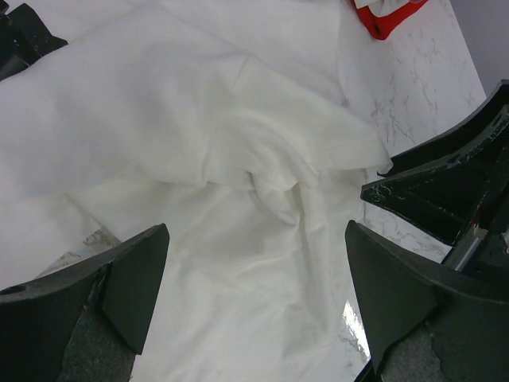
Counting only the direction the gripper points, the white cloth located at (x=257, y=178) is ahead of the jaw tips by 3.9 inches.
